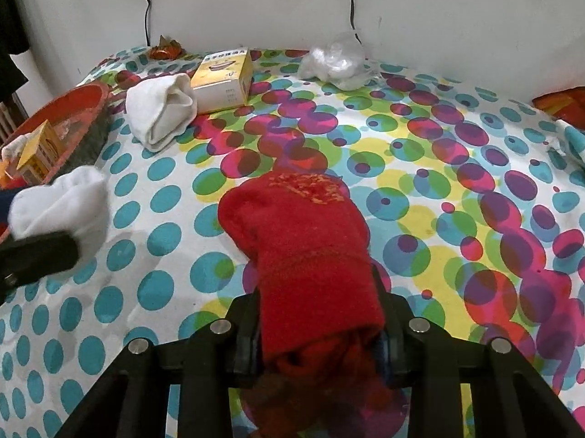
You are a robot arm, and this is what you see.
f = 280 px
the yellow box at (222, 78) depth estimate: 217 mm
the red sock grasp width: 37 mm
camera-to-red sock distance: 94 mm
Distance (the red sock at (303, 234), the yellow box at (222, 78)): 187 mm
